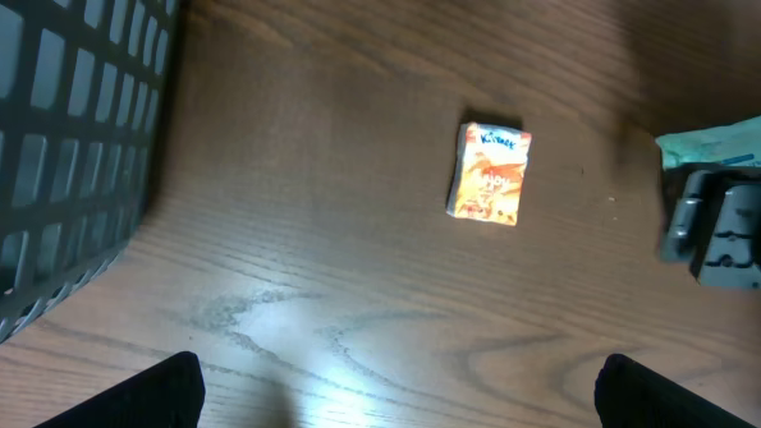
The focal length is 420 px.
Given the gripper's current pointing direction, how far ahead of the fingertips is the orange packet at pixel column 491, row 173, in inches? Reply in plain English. Along where the gripper points, the separation between its tips and the orange packet at pixel column 491, row 173 is 9.0 in.
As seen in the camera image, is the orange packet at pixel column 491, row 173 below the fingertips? No.
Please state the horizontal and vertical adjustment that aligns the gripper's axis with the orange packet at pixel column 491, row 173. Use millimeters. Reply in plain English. In the gripper's own frame, pointing the fingers straight at the orange packet at pixel column 491, row 173 calls for a shift of 71 mm right and 26 mm down.
